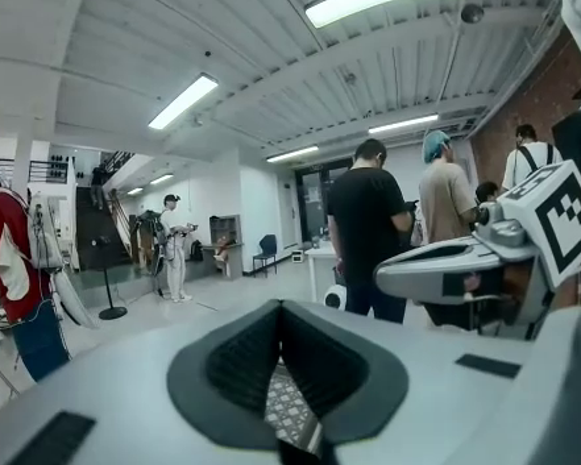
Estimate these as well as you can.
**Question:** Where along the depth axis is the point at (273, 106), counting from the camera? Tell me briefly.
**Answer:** The camera is separated from the point at (273, 106) by 102.2 inches.

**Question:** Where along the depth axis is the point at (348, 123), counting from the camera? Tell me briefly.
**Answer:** The camera is separated from the point at (348, 123) by 131.6 inches.

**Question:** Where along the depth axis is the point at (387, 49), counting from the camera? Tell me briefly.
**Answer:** The camera is separated from the point at (387, 49) by 59.2 inches.

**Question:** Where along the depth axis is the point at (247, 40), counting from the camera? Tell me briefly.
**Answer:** The camera is separated from the point at (247, 40) by 51.2 inches.

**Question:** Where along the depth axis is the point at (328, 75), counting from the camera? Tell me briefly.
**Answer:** The camera is separated from the point at (328, 75) by 78.0 inches.

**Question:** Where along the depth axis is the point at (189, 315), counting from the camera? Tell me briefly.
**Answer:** The camera is separated from the point at (189, 315) by 94.1 inches.

